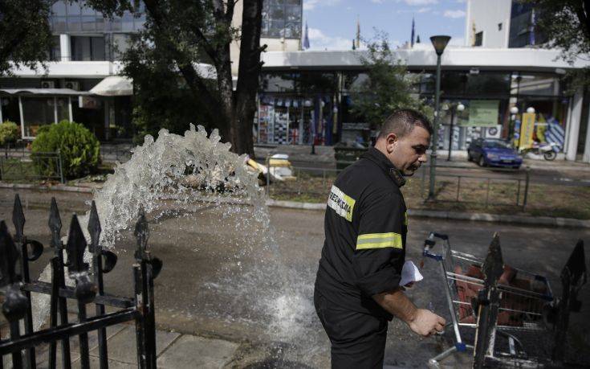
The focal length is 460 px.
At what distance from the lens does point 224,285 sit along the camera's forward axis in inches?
235

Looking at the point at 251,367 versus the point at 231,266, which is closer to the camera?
the point at 251,367

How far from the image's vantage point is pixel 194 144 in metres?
5.80

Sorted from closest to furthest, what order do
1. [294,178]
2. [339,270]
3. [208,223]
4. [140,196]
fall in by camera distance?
[339,270] → [140,196] → [208,223] → [294,178]

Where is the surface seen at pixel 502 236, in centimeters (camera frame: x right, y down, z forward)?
(417, 105, 914)

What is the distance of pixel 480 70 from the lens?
25484 mm

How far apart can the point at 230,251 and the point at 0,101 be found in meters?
28.9

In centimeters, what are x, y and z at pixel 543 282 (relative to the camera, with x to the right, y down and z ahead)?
(240, 95, 441)

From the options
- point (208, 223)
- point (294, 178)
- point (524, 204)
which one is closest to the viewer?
point (208, 223)

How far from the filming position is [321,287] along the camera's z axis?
8.87 ft

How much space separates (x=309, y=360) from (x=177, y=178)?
8.83 meters

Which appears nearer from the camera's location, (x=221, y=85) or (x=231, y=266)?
(x=231, y=266)

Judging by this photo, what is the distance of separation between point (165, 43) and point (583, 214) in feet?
37.0

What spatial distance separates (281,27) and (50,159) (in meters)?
21.3

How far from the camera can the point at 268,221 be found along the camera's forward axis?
6309 millimetres

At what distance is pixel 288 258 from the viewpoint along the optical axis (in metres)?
7.26

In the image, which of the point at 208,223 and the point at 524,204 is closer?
the point at 208,223

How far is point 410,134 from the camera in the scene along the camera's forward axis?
8.23 feet

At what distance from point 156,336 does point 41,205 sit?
26.6ft

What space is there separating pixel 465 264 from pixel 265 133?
2487cm

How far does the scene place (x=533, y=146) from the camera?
26.1 m

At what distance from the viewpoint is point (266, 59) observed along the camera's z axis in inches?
1059

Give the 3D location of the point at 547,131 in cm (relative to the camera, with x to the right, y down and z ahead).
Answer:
(1473, -310, 2662)
